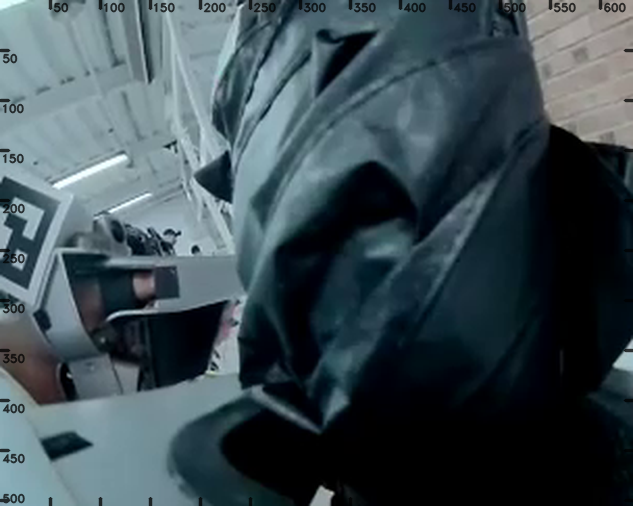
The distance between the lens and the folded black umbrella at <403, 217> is sixty-seven millimetres.
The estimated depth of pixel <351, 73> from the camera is sixty-five millimetres.
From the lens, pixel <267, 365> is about ninety millimetres away.
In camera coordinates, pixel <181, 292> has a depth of two hundred three millimetres.
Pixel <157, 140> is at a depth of three thousand nine hundred seventy-six millimetres.
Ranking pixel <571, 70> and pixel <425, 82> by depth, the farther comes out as pixel <571, 70>.
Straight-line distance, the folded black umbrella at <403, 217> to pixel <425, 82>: thirty-one millimetres.
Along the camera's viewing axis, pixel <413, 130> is sixty-two millimetres out.
